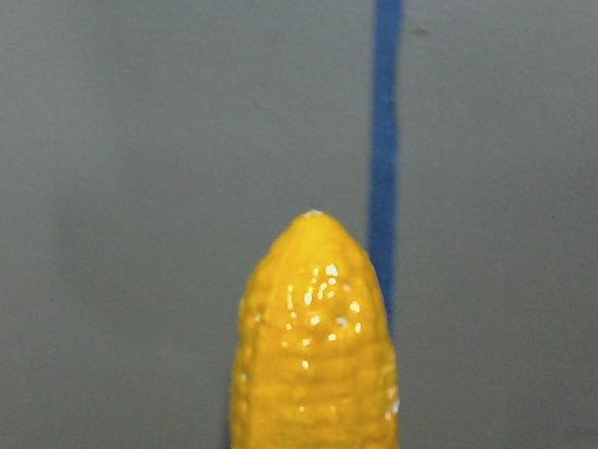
**Question:** farther from camera: the surface at (x=213, y=54) or the corn at (x=316, y=380)?
**Answer:** The more distant is the surface at (x=213, y=54).

**Question:** What's the camera's distance to the surface at (x=335, y=381), in millimetres?
**Answer:** It's 133 millimetres away.

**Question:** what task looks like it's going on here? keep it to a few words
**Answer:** can't really tell, maybe picking up corn

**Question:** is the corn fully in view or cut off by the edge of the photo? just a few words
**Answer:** cut off at the bottom

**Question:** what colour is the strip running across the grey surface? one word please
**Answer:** blue

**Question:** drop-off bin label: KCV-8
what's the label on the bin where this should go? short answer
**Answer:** KCV-8

